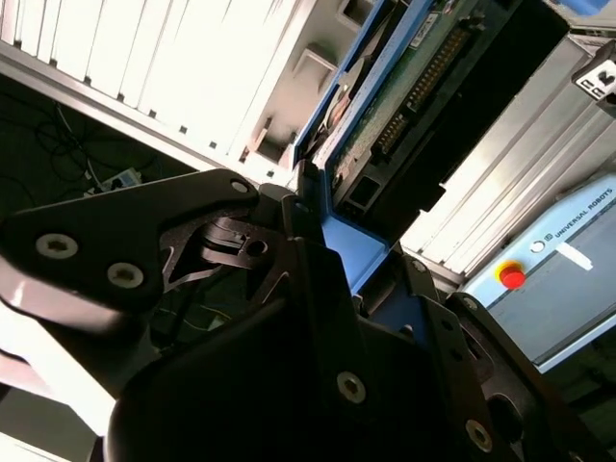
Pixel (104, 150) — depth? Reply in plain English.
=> Pixel (104, 150) is at a depth of 1.337 m.
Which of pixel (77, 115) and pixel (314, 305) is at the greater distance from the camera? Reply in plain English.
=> Of pixel (77, 115) and pixel (314, 305), the one with the larger depth is pixel (77, 115).
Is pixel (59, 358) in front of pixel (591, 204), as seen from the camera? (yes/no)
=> Yes.
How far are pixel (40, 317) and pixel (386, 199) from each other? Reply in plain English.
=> Pixel (386, 199) lies at a distance from pixel (40, 317) of about 0.096 m.
